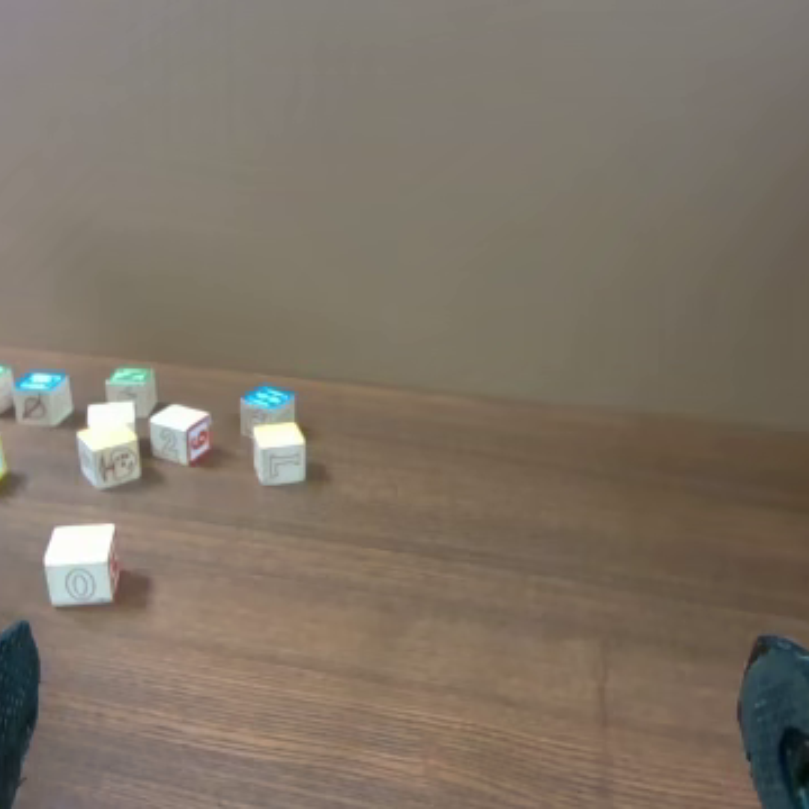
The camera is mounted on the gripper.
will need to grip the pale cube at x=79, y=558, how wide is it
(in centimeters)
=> About 3.4 centimeters.
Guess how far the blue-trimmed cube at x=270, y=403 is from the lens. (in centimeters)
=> Looks like 53.0 centimeters.
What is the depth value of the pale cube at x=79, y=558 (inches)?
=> 14.1 inches or so.
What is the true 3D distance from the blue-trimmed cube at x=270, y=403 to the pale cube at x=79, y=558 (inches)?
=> Straight line: 7.8 inches.
